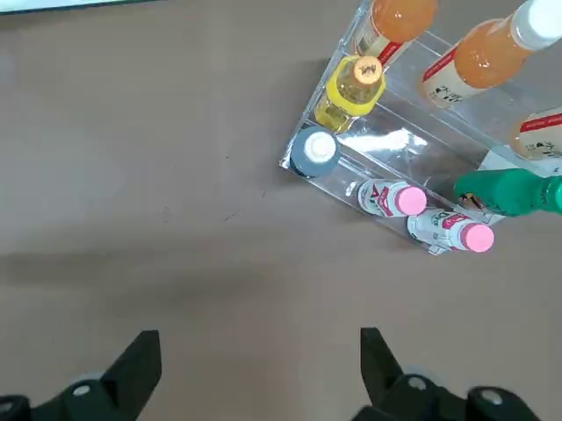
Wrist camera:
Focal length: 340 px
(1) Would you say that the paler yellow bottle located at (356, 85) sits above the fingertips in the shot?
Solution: Yes.
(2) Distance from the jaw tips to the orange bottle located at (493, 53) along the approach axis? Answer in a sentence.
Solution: The gripper's remaining advance to be level with the orange bottle located at (493, 53) is 17.6 centimetres.
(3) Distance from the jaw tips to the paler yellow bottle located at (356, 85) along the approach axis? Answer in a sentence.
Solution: The gripper's remaining advance to be level with the paler yellow bottle located at (356, 85) is 21.4 centimetres.
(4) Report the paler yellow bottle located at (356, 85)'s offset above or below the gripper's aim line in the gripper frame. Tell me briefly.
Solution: Move 16.2 centimetres up.
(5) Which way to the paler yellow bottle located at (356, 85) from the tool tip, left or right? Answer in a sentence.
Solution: Aligning the TCP with the paler yellow bottle located at (356, 85) requires a shift to the right.
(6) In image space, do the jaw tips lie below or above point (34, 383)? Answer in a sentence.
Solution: The jaw tips appear above point (34, 383) in the frame.
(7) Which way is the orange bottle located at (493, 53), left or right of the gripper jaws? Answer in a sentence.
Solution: With the gripper as reference, the orange bottle located at (493, 53) sits to the right.
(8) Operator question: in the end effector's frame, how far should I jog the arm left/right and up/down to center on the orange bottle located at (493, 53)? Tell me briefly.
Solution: Move the gripper 20.1 centimetres right and 18.1 centimetres up.
